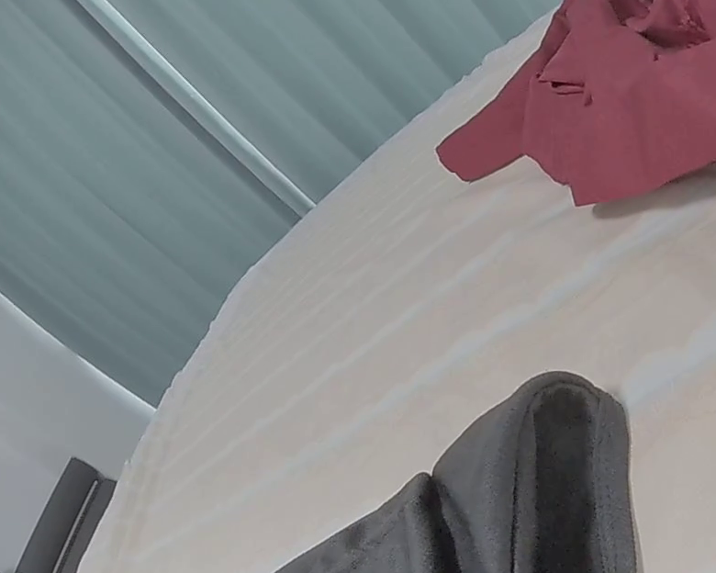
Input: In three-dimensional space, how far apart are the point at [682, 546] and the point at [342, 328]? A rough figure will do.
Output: About 34 cm apart.
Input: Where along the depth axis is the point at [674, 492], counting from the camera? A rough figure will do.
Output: Approximately 10 cm.
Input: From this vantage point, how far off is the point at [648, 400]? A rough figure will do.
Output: I'd estimate 13 cm.
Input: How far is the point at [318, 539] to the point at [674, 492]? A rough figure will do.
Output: Close to 18 cm.
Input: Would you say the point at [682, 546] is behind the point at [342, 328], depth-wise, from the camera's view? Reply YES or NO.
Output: NO.
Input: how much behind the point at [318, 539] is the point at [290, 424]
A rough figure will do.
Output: The point at [290, 424] is 14 cm farther back.
